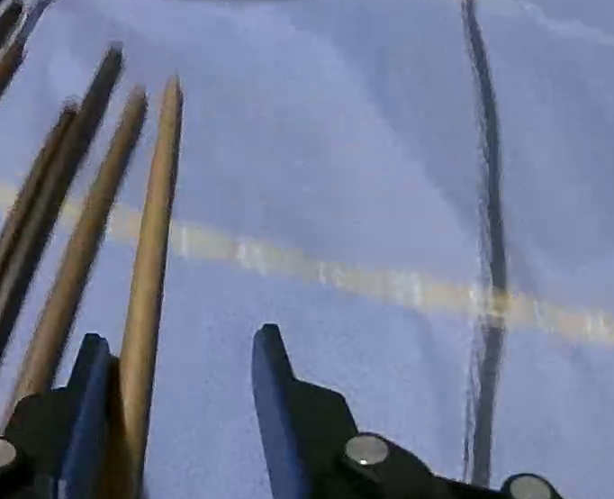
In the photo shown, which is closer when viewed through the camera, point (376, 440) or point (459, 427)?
point (376, 440)

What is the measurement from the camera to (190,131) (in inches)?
6.16

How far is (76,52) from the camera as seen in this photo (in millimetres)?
166

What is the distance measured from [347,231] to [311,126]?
3.6 centimetres

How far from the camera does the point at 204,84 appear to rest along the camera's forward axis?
166mm

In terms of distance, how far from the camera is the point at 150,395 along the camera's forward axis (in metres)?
0.120

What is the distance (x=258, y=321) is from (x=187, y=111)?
0.069 metres

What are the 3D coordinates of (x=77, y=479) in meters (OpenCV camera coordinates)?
(-0.034, 0.037, 0.078)

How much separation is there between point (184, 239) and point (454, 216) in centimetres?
7.5

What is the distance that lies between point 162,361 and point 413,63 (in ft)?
0.422

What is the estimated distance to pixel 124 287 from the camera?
131 mm

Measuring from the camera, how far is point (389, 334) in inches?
5.34

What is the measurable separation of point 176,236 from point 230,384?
0.135ft

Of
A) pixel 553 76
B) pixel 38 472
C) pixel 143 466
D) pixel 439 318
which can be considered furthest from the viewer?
pixel 553 76

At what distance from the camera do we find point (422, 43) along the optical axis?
0.623 ft

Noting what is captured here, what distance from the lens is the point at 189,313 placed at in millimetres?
131

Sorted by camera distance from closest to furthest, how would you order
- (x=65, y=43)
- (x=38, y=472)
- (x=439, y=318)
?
(x=38, y=472) < (x=439, y=318) < (x=65, y=43)

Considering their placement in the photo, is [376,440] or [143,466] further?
[143,466]

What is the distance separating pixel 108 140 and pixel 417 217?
9.1cm

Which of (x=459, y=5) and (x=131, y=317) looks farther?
(x=459, y=5)

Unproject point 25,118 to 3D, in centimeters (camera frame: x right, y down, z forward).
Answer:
(-8.5, -4.0, 15.0)

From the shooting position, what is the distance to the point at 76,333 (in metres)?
0.124

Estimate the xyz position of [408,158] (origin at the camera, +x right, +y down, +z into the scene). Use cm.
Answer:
(3.0, -2.6, 16.1)
